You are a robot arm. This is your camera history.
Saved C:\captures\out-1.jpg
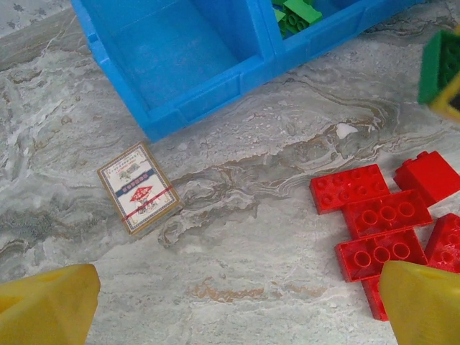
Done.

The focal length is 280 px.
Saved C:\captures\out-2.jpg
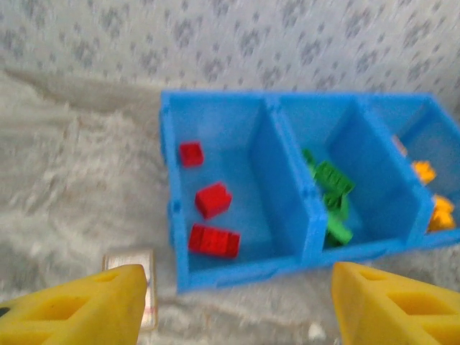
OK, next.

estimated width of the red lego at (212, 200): 5.0 centimeters
